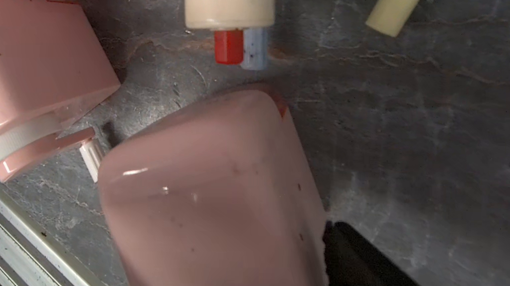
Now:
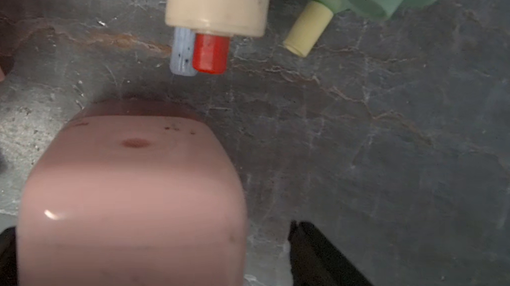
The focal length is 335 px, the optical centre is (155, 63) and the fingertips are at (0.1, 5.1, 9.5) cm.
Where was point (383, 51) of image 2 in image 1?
out of view
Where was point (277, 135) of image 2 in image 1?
[385, 129]
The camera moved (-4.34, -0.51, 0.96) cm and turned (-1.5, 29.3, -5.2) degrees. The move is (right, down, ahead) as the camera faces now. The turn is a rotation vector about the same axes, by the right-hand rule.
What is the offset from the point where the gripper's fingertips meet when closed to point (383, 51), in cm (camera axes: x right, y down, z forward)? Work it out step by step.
In image 1: out of view, so can't triangulate
Estimated depth ~ 15.2 cm
Right of the camera = (x - centre x) * depth / focal length = (383 - 155) * 15.2 / 335 = 10.3 cm
Down from the camera = (y - centre y) * depth / focal length = (51 - 63) * 15.2 / 335 = -0.5 cm
Offset = (right, down, depth) - fingertips = (10.3, -0.5, 15.2) - (0.1, 5.1, 9.5) = (10.2, -5.6, 5.7) cm
Between the fingers? no
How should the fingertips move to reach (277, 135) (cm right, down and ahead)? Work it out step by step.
In image 1: (385, 129)
Lens distortion: small
Without the rotation = (385, 129) rotated by (1.5, -29.3, 5.2) degrees = (180, 119)
Disparity in x = 180 - 277 = -97 px
Pixels from centre = 180 - 155 = 25 px
Depth = (focal length * move right - pixels from centre * move ahead) / disparity = (335 * (-4.34) - 25 * 0.96) / (-97) = (-1453.9 - 24) / (-97) = -1477.9 / (-97) = 15.2 cm
Right of the camera ~ 5.5 cm
Down from the camera ~ 3.1 cm
Offset = (right, down, depth) - fingertips = (5.5, 3.1, 15.2) - (0.1, 5.1, 9.5) = (5.4, -2.0, 5.7) cm
Between the fingers? no
